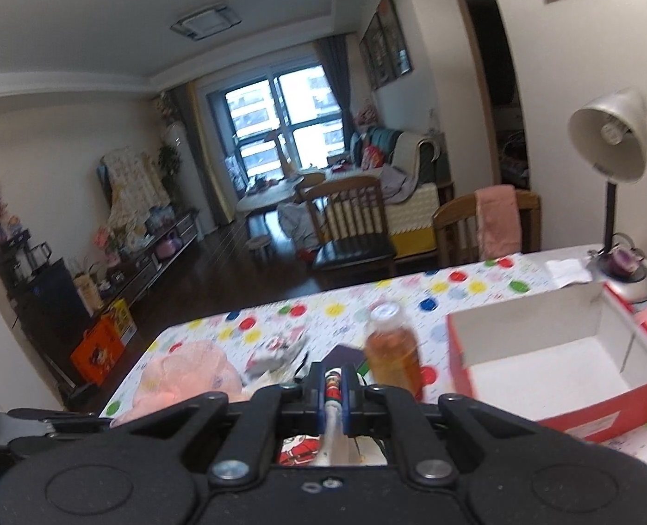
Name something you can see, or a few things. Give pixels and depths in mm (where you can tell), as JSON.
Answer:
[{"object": "drink bottle", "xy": [392, 351], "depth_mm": 357}, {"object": "puff", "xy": [189, 372]}]

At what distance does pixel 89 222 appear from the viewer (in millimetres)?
2753

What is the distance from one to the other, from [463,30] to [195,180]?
3.961 metres

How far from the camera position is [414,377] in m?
0.368

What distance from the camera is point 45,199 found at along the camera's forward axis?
221.6 cm

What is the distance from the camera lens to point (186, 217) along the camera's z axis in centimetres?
425.4

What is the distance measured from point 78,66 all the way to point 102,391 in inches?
117.61

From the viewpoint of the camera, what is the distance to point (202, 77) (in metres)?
4.193

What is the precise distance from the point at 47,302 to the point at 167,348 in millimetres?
1806

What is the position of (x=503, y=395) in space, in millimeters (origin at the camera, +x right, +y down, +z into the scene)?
(247, 180, 402)

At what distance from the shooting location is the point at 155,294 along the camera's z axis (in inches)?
127.78

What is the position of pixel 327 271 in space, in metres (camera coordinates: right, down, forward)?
(0.019, 0.045, 1.731)

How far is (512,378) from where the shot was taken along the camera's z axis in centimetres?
42.3

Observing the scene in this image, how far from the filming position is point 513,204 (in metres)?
1.057

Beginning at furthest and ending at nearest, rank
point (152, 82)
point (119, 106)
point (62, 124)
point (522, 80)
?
point (152, 82)
point (119, 106)
point (62, 124)
point (522, 80)

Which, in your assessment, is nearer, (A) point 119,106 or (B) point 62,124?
(B) point 62,124

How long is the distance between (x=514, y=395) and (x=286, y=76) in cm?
492.4
